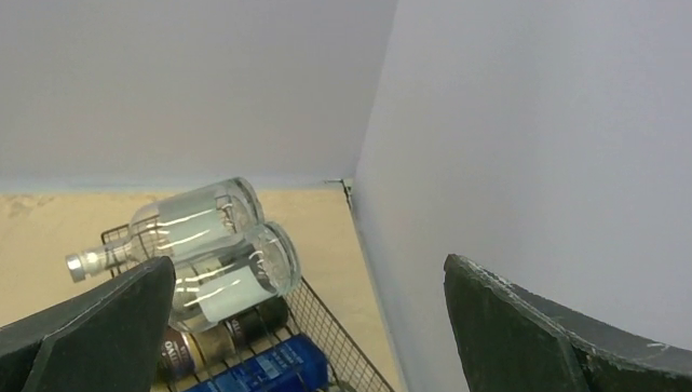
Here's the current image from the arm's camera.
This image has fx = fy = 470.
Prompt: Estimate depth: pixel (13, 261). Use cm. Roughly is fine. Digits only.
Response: 68

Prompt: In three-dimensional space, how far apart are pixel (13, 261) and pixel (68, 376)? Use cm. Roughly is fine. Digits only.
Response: 75

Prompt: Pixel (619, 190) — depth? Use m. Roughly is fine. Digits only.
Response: 0.36

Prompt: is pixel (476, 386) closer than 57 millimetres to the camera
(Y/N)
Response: N

